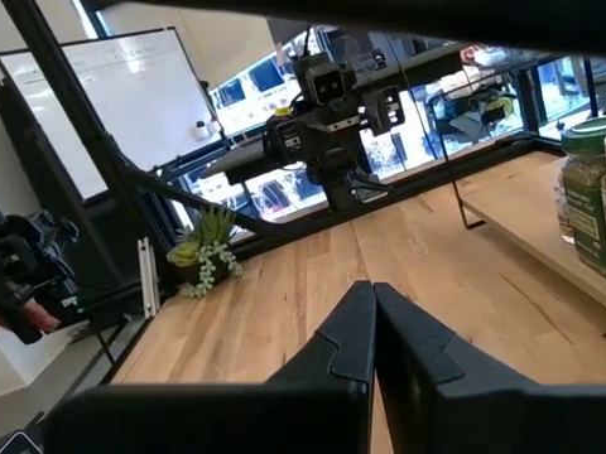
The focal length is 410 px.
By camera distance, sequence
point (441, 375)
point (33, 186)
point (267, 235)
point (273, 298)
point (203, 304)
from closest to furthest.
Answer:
point (441, 375) → point (273, 298) → point (203, 304) → point (267, 235) → point (33, 186)

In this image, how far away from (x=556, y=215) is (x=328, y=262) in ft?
1.050

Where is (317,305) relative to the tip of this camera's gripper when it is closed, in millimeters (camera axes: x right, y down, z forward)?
(0, 79, 402)

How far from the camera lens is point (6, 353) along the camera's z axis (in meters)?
2.267

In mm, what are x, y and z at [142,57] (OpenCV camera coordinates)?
(-1115, -1182, 2923)

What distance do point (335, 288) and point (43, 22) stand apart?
62.3 cm

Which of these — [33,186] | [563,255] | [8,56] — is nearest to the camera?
[563,255]

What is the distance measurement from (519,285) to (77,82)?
2.391 ft

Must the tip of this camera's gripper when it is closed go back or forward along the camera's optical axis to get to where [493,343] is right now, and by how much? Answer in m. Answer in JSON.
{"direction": "forward", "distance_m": 0.223}

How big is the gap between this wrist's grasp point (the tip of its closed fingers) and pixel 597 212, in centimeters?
23.6

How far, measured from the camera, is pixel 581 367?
0.905 ft

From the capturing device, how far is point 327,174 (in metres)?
0.748

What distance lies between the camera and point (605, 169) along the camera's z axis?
24.5 cm

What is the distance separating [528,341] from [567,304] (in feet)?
0.181

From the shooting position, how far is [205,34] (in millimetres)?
3162

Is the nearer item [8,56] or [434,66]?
[434,66]

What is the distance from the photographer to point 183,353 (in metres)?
0.530

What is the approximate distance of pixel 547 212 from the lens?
1.288ft

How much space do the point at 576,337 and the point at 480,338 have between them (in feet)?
0.239

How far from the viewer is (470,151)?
32.18 inches

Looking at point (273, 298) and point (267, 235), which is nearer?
point (273, 298)

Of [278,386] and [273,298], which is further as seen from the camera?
[273,298]

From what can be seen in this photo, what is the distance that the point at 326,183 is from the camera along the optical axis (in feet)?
2.473

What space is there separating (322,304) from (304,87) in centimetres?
30.8

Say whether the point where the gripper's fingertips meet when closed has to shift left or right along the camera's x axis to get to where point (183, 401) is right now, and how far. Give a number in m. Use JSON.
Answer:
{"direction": "left", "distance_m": 0.029}

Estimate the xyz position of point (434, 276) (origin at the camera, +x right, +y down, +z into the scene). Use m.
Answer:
(0.152, 0.057, 0.461)

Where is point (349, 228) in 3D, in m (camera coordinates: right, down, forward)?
(0.083, 0.003, 0.725)
